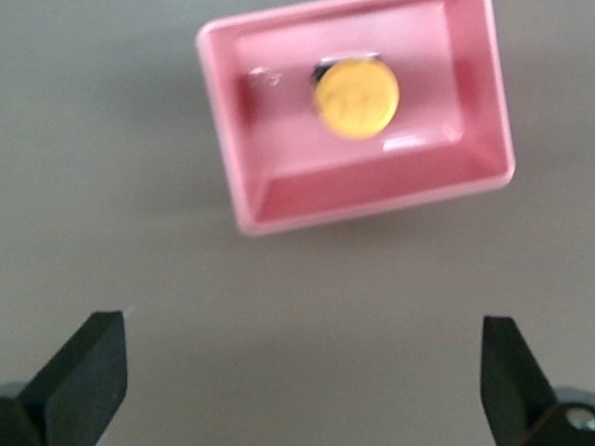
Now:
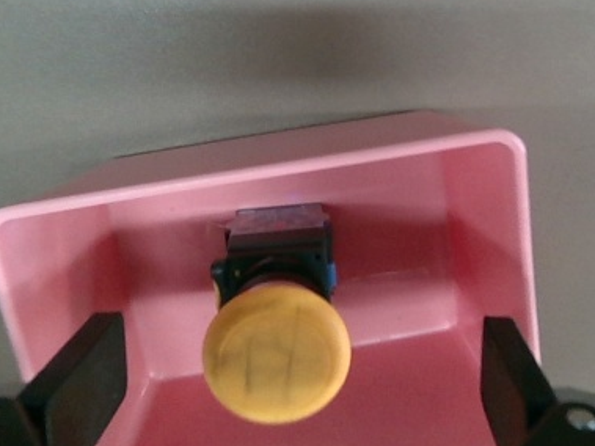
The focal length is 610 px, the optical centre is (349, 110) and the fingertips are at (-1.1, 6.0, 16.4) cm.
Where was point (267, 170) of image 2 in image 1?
out of view
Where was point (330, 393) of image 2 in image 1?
[387, 117]
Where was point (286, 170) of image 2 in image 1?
out of view
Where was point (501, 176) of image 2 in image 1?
[477, 7]
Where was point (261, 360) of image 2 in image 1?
[350, 96]
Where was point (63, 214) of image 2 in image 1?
[238, 28]
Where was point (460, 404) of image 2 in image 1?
[464, 163]
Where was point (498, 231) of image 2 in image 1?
[478, 51]
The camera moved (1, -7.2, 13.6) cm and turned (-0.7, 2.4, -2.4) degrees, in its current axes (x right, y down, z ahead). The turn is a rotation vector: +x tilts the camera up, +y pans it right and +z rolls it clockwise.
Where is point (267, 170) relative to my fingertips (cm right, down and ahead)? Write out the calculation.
Same point in image 1: out of view, so can't triangulate
Depth by eye ≈ 15.4 cm
Right of the camera = (x - centre x) * depth / focal length = (267 - 349) * 15.4 / 610 = -2.1 cm
Down from the camera = (y - centre y) * depth / focal length = (170 - 110) * 15.4 / 610 = 1.5 cm
From the fingertips = (right, down, depth) - fingertips = (-2.1, 1.5, 15.4) - (-1.1, 6.0, 16.4) = (-1.0, -4.5, -1.0) cm
Would the fingertips close on that exact spot? no
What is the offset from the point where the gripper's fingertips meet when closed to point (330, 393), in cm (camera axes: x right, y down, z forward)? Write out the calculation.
Same point in image 1: (387, 117)
Lens distortion: small
With the camera's turn undone = (387, 117) rotated by (0.7, -2.4, 2.4) degrees = (361, 111)
Disparity in y = 111 - 393 = -282 px
Pixels from centre = 111 - 110 = 1 px
Depth = (focal length * move down - pixels from centre * move ahead) / disparity = (610 * (-7.2) - 1 * 13.6) / (-282) = (-4392 - 13.6) / (-282) = -4405.6 / (-282) = 15.6 cm
Right of the camera = (x - centre x) * depth / focal length = (330 - 349) * 15.6 / 610 = -0.5 cm
Down from the camera = (y - centre y) * depth / focal length = (393 - 110) * 15.6 / 610 = 7.2 cm
From the fingertips = (right, down, depth) - fingertips = (-0.5, 7.2, 15.6) - (-1.1, 6.0, 16.4) = (0.6, 1.2, -0.8) cm
Would the fingertips close on that exact spot? maybe
